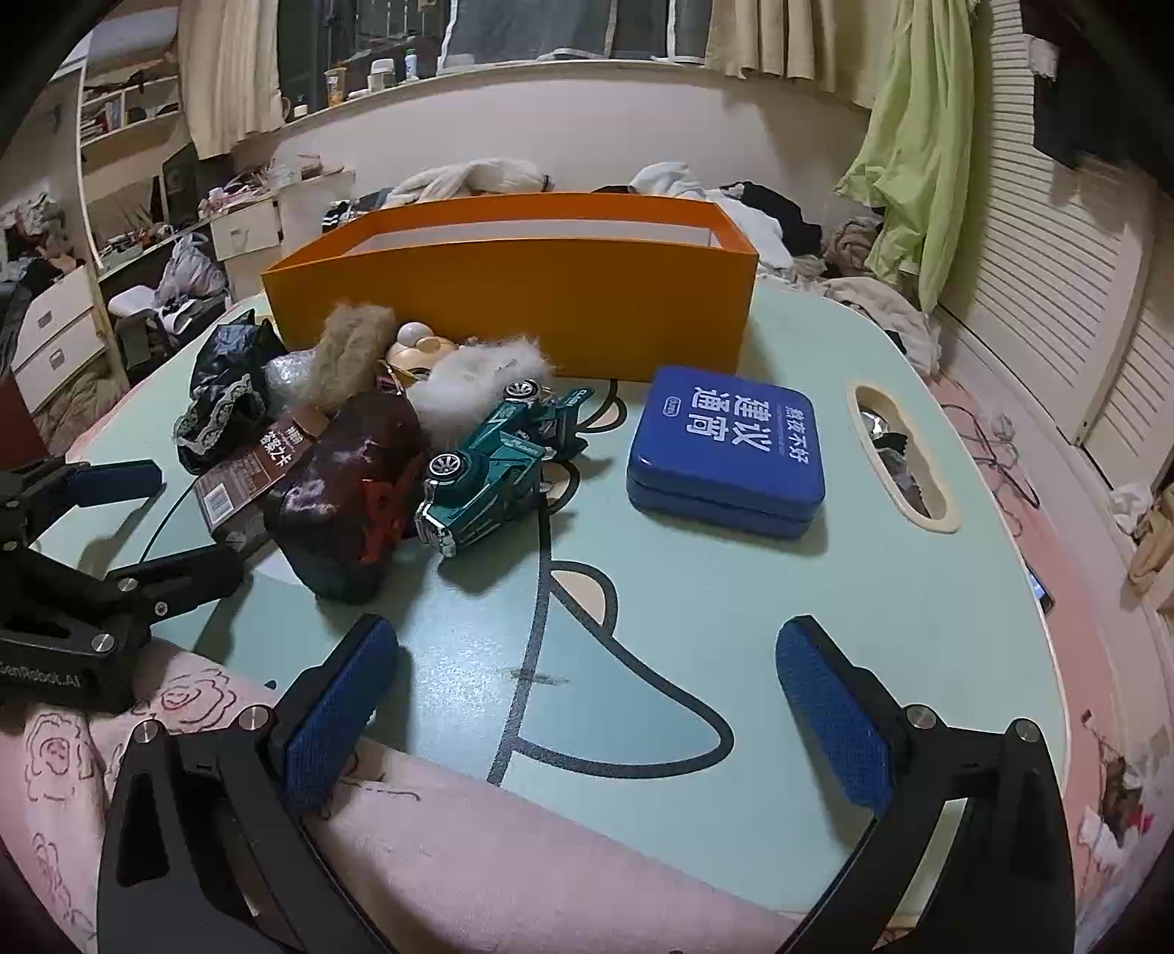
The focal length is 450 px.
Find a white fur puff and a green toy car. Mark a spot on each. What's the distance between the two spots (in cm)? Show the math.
White fur puff: at (467, 382), depth ≈ 15.0 cm
Green toy car: at (478, 485), depth ≈ 11.8 cm
Gap in the image plane ≈ 3.9 cm
Depth gap = 15.0 − 11.8 = 3.2 cm
Distance = √(gap in the image plane² + depth gap²) = √(3.9² + 3.2²) = 5.0 cm
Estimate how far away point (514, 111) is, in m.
1.009
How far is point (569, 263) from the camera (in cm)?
15.8
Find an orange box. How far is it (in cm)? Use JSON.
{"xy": [625, 286], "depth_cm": 16.5}
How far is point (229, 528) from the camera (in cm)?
11.8
